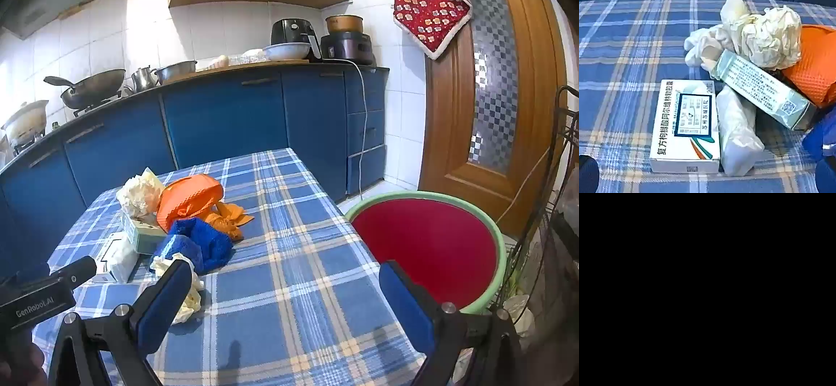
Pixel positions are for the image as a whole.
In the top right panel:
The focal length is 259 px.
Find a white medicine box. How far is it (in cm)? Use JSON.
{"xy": [685, 126], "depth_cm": 19.4}
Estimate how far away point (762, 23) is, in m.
0.18
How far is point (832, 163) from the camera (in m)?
0.10
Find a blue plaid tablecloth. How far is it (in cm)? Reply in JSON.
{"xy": [589, 90], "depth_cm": 24.7}
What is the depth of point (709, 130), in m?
0.19
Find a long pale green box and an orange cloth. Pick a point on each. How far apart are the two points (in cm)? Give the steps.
Long pale green box: at (762, 90), depth: about 19.1 cm
Orange cloth: at (830, 60), depth: about 20.3 cm
Offset across the image: about 6.8 cm
Depth offset = 20.3 - 19.1 = 1.2 cm
Distance = sqrt(offset across the image^2 + depth offset^2) = sqrt(6.8^2 + 1.2^2) = 6.9 cm
